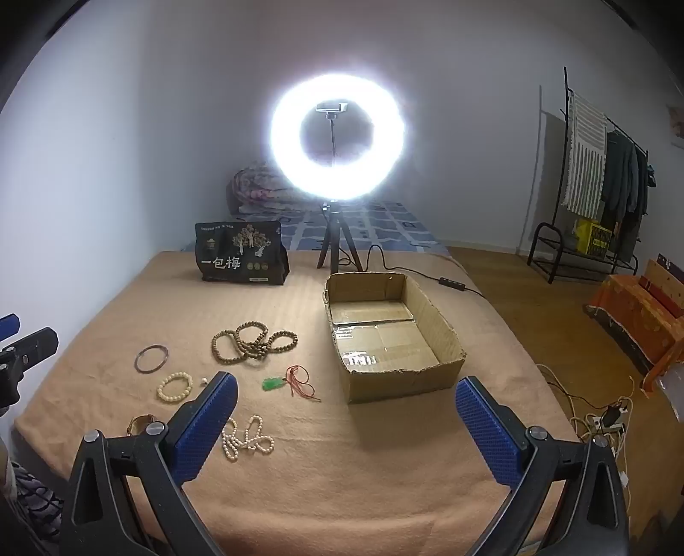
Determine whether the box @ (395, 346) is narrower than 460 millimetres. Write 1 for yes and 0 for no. 1
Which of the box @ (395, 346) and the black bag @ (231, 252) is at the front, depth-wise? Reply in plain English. Between the box @ (395, 346) and the black bag @ (231, 252), the lens is nearest to the box.
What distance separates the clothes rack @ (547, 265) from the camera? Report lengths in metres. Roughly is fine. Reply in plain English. The range from the camera to the clothes rack @ (547, 265) is 1.73 metres.
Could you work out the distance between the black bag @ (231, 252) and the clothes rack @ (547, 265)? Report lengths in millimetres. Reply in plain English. The vector from the black bag @ (231, 252) to the clothes rack @ (547, 265) has a length of 2299 millimetres.
